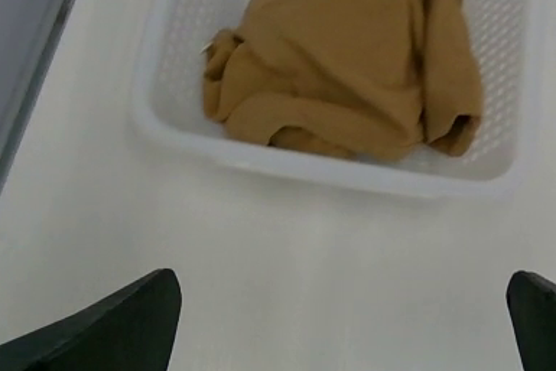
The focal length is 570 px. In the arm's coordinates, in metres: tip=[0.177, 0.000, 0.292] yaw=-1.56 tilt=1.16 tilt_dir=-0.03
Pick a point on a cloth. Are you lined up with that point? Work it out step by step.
Cloth: at (345, 62)
Spot straight below the gripper: (311, 351)
Error right in the picture ~ 0.014 m
Error up in the picture ~ 0.189 m
Picture right, in the arm's axes = (cos(yaw), sin(yaw)) = (cos(-1.56), sin(-1.56)) = (0.011, -1.000)
Picture up, in the arm's axes = (-sin(yaw), cos(yaw)) = (1.000, 0.011)
Move = error right * picture right + error up * picture up = 0.014 * (0.011, -1.000) + 0.189 * (1.000, 0.011) = (0.189, -0.012) m
Goal = tip + move = (0.177, 0.000) + (0.189, -0.012) = (0.366, -0.012) m
Distance to move = sqrt(0.189**2 + (-0.012)**2) = 0.189 m
Lined up (within 0.02 m)? 0.189 >= 0.02, so no
